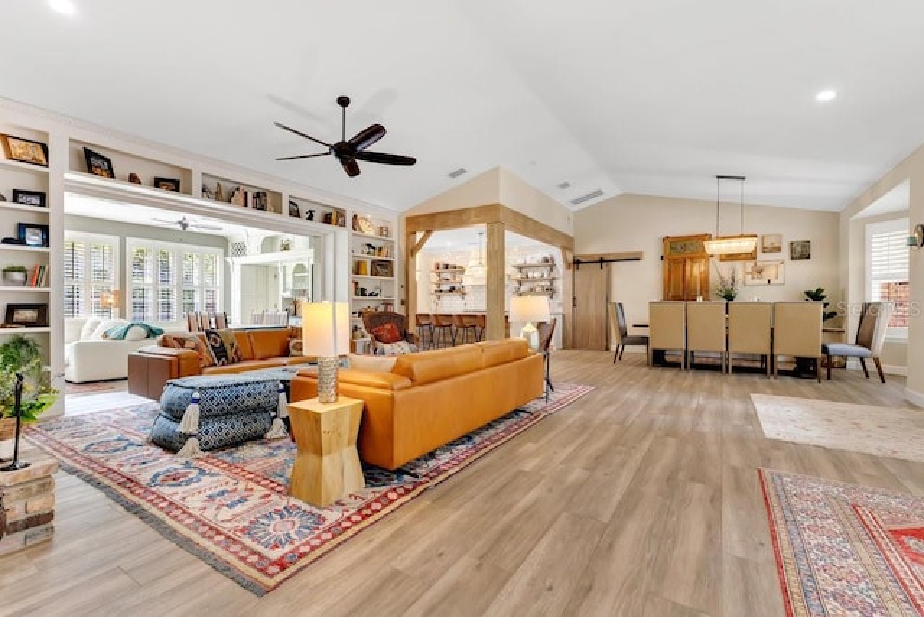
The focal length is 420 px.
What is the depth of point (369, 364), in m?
2.840
